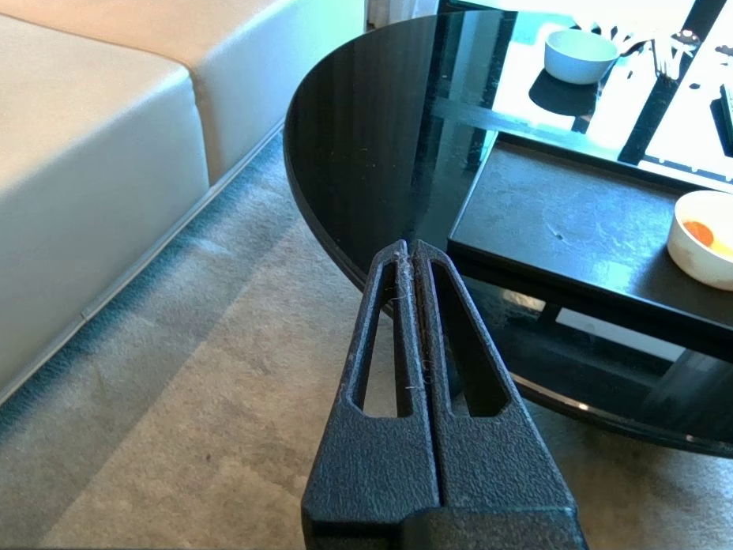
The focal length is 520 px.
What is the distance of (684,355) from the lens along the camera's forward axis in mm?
475

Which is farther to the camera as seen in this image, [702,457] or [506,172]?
[702,457]

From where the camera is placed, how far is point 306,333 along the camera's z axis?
1.023 metres

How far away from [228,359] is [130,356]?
0.181 metres

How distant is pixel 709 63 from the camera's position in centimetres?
95.5

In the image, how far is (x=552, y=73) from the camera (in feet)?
2.893

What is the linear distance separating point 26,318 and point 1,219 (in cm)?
15.9

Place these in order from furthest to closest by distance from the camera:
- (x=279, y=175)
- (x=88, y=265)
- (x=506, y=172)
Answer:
(x=279, y=175) > (x=88, y=265) > (x=506, y=172)

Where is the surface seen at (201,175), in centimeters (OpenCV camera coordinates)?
(-33.9, -20.3, 106.5)

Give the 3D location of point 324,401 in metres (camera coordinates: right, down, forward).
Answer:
(-0.077, 0.227, 0.921)

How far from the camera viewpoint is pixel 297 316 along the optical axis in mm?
1051

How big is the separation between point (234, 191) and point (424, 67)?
2.095 ft

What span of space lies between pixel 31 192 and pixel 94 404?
404 millimetres

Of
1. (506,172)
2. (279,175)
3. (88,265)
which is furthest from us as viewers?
(279,175)

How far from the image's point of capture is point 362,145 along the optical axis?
2.274ft

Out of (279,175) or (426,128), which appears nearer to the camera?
(426,128)

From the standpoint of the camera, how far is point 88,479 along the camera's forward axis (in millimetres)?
794

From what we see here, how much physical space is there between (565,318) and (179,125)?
744mm

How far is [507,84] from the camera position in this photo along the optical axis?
0.845 m

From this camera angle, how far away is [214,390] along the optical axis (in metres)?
0.920

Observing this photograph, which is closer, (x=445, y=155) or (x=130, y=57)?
(x=445, y=155)

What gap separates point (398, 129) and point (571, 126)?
0.263 meters

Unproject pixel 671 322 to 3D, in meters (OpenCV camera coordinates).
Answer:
(0.295, 0.047, 0.500)
